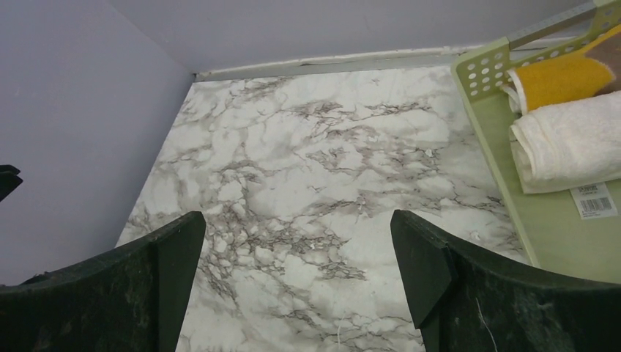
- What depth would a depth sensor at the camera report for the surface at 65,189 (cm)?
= 62
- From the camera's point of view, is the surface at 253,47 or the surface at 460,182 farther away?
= surface at 253,47
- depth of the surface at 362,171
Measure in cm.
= 46
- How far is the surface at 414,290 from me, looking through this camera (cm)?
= 12
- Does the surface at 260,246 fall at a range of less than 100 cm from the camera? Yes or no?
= Yes
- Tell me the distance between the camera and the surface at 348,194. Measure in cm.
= 46
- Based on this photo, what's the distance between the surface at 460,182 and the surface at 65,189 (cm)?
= 71
